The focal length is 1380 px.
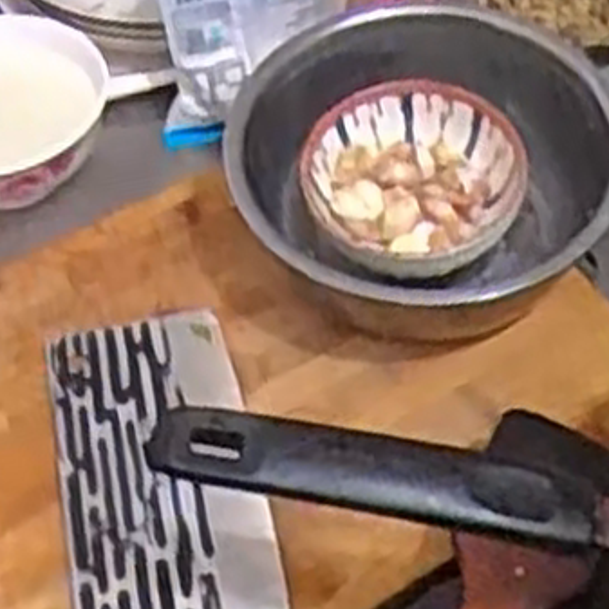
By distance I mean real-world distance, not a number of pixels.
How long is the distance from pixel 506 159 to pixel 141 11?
0.260 meters

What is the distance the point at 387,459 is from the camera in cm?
51.0

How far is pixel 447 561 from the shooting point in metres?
0.638

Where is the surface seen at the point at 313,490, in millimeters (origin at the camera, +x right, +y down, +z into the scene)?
(4, 67, 509)

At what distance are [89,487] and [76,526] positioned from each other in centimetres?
1.9

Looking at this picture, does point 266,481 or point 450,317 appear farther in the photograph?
point 450,317

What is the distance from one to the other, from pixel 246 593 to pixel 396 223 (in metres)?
0.210

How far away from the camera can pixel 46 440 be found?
2.296ft

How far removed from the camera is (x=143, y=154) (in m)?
0.865

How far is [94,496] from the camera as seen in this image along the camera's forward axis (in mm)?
674

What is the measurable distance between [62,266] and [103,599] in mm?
200

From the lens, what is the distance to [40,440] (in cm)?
70.0

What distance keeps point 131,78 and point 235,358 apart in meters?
0.209

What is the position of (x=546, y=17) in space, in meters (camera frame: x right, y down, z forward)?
(0.146, -0.174, 0.818)

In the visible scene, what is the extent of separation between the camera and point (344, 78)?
2.535ft

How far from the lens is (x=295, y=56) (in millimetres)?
750

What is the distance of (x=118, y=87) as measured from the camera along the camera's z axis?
2.773 feet

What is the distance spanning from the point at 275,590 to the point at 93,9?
0.423m

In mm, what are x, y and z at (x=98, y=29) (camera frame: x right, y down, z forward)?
(-126, -168, 850)
